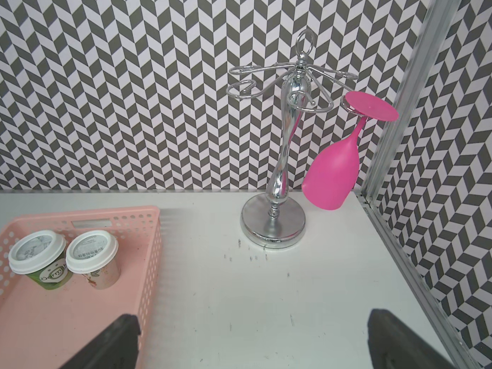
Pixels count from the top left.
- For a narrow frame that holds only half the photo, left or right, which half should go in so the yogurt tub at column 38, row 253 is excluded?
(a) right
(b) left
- a
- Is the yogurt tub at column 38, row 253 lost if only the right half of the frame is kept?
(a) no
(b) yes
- b
